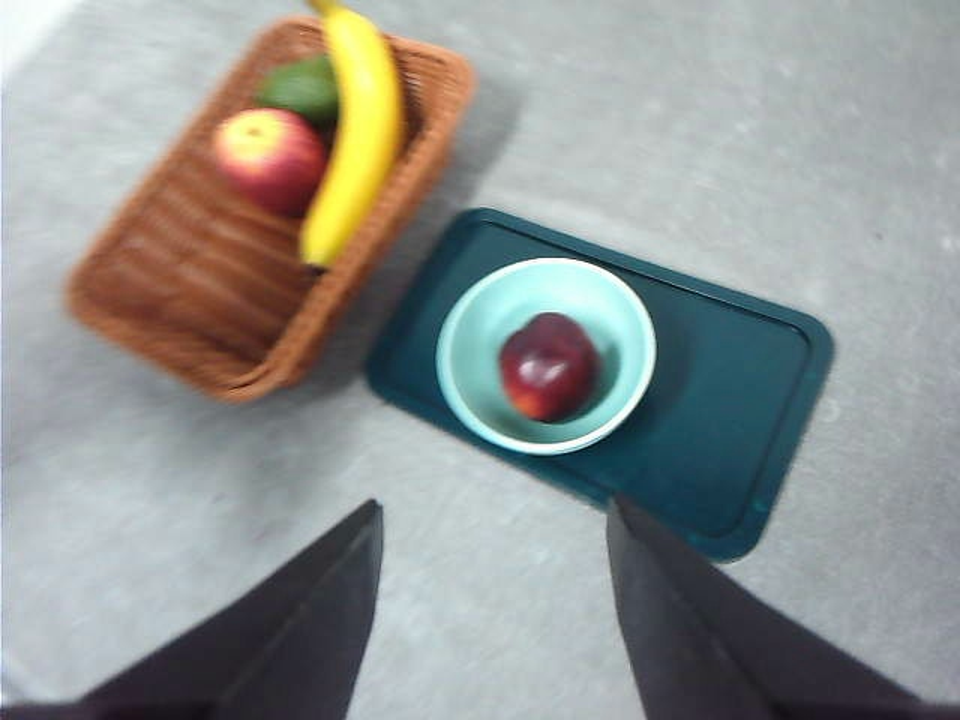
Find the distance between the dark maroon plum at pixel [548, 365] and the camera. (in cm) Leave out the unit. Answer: 37.4
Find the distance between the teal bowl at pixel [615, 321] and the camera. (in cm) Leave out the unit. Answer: 40.9
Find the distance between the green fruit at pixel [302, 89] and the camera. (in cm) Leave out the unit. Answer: 50.2
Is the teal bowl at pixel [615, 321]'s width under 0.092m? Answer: No
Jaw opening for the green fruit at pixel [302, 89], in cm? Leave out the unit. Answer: 5.5
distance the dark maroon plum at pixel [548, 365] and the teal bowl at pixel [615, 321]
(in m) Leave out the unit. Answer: 0.062
